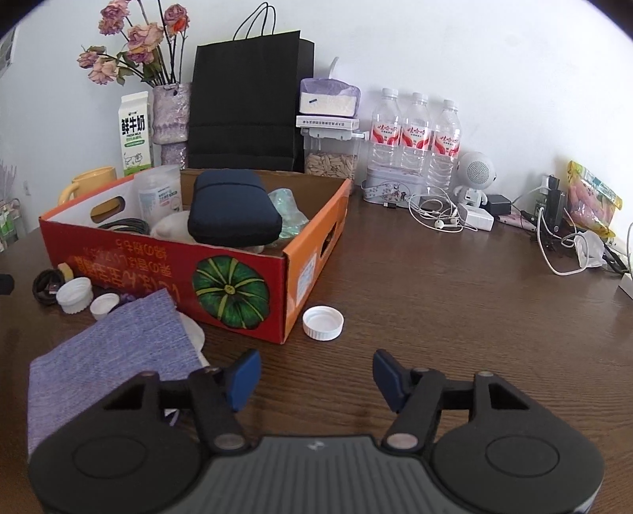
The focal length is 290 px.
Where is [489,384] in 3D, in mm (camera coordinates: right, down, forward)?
(53, 31, 76)

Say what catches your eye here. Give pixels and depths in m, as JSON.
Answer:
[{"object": "lone white cap", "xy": [323, 323], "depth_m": 0.222}, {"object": "small speaker", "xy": [477, 178], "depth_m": 0.506}, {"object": "dark case", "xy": [234, 210], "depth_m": 0.209}]

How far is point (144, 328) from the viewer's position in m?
0.172

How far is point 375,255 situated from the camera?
0.338 metres

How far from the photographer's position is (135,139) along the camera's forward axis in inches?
20.66

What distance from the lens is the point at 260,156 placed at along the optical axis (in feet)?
1.780

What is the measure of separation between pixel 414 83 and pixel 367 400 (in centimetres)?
61.3

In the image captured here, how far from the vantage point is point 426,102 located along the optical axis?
0.486 meters

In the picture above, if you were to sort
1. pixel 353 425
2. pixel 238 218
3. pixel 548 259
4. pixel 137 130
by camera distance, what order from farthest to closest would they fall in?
pixel 137 130 → pixel 548 259 → pixel 238 218 → pixel 353 425

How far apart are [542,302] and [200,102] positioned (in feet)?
2.330

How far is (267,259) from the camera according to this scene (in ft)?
0.552

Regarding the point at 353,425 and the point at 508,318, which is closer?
the point at 353,425

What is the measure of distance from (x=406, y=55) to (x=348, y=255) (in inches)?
19.30

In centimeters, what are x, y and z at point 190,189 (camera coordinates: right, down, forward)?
(-19.8, -14.9, 41.2)

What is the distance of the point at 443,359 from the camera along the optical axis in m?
0.203

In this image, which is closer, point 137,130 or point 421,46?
point 421,46

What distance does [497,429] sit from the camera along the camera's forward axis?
5.3 cm

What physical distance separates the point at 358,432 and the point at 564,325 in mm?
276
